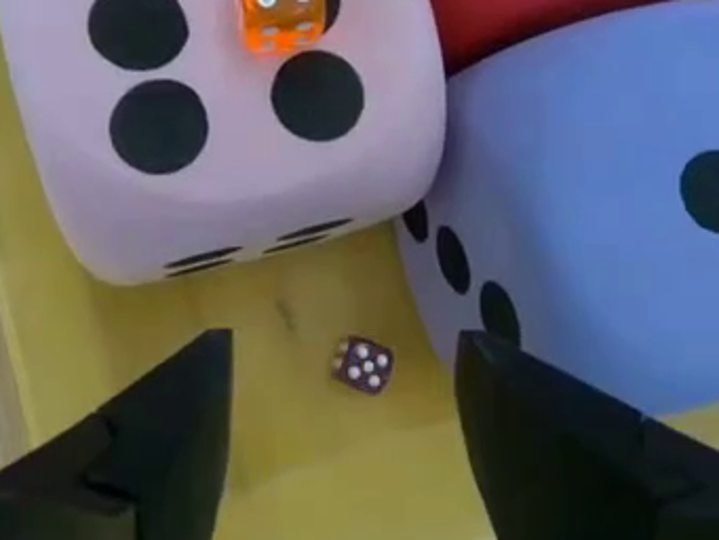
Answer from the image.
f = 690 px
| distance from camera to point (355, 220) (cm) | 13.4 |
| distance from camera to point (405, 62) (cm) | 12.8 |
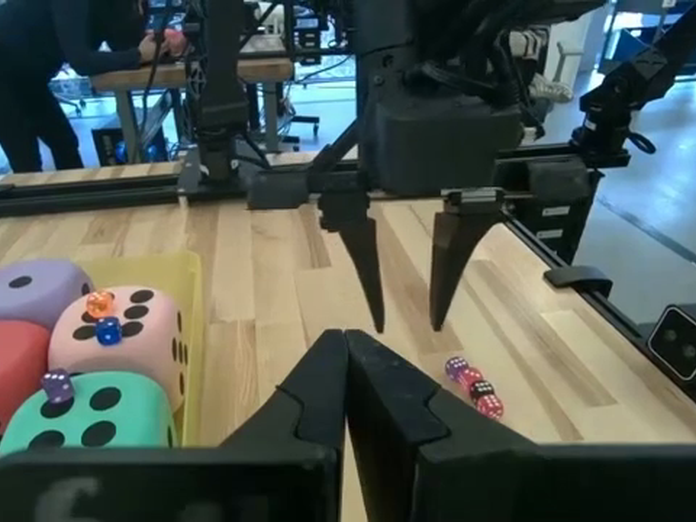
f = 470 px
| distance from camera to point (229, 26) (cm) | 52.3 |
| distance from camera to point (384, 460) (cm) | 7.4 |
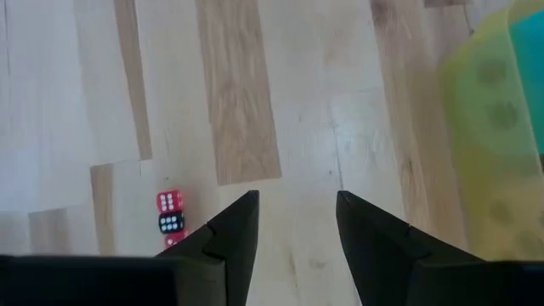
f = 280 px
| distance from camera to point (427, 82) (cm) | 21.4 |
| distance from camera to point (348, 76) (cm) | 21.1 |
